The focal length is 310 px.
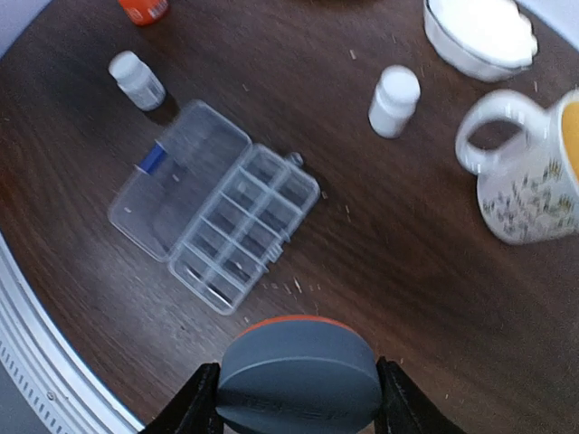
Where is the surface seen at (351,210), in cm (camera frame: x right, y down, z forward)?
(4.7, -0.4, 24.9)

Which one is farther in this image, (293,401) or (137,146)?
(137,146)

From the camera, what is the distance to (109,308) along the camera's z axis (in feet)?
0.799

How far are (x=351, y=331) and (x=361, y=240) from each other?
164mm

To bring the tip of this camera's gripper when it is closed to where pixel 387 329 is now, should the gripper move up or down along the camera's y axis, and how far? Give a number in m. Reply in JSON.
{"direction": "down", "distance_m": 0.038}

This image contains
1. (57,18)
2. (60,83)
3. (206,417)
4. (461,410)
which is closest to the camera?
(206,417)

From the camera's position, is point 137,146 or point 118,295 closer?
point 118,295

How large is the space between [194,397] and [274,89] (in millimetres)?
266

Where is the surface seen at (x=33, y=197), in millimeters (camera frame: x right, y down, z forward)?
(-308, -20, 273)

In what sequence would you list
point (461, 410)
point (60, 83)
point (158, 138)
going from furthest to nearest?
point (60, 83) → point (158, 138) → point (461, 410)

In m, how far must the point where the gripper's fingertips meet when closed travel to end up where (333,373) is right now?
0.026

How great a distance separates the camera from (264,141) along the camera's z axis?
0.870ft

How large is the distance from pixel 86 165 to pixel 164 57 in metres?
0.147

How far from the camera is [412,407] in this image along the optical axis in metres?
0.062

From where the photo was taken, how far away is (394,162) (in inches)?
10.02

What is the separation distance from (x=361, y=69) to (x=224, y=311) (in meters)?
0.257

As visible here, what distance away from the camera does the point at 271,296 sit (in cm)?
23.9

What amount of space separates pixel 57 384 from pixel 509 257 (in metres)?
0.478

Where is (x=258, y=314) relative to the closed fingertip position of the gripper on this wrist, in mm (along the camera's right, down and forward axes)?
(-30, 25, 145)

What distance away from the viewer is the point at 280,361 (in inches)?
2.80

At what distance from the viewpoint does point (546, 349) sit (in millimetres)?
210

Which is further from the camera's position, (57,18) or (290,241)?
(57,18)

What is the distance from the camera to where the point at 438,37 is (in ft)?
0.820

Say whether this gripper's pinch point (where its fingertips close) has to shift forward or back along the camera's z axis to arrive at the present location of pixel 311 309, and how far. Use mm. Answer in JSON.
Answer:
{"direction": "forward", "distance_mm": 143}

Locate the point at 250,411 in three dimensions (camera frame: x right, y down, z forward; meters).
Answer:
(-0.013, 0.058, 0.077)

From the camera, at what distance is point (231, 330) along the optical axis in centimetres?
23.5

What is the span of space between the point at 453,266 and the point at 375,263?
0.230 ft
